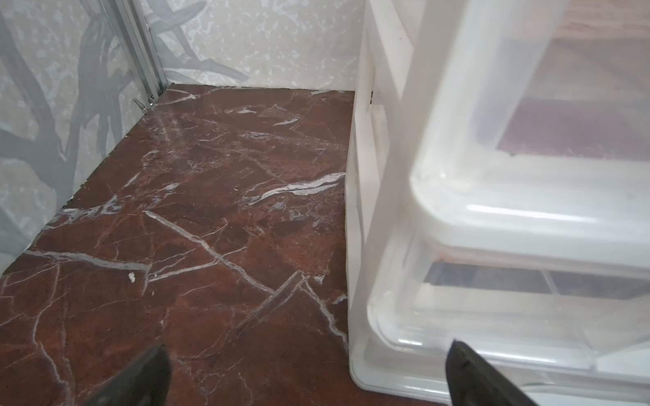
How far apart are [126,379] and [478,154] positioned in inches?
4.18

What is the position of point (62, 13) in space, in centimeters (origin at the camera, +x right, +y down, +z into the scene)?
(-29.0, -19.5, 28.2)

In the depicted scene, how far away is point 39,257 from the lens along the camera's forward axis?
20.1 centimetres

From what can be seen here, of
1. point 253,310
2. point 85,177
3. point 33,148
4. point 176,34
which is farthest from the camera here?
point 176,34

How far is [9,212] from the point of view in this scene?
244 mm

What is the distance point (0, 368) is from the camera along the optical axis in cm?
15.3

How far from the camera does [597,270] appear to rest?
0.216 ft

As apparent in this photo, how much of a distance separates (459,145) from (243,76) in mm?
432

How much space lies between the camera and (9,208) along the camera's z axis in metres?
0.244

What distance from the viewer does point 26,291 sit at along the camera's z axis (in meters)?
0.184

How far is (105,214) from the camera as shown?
9.14 inches

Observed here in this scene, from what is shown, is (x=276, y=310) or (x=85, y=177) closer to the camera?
(x=276, y=310)

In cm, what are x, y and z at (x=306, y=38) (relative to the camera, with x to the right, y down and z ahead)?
(-2.8, -21.8, 38.8)

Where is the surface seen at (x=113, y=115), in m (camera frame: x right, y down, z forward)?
(-0.294, -0.113, 0.361)

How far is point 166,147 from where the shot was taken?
0.968 feet

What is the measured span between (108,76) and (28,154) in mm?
143

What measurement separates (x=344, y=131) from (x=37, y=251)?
303mm

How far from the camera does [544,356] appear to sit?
10.7cm

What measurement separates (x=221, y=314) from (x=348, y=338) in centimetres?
8.5

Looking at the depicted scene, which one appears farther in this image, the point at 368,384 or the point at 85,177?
the point at 85,177

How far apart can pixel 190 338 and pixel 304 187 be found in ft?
0.488

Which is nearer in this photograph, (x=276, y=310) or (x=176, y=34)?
(x=276, y=310)

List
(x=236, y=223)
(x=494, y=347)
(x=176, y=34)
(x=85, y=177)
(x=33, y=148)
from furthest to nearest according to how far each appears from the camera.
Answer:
(x=176, y=34)
(x=85, y=177)
(x=33, y=148)
(x=236, y=223)
(x=494, y=347)
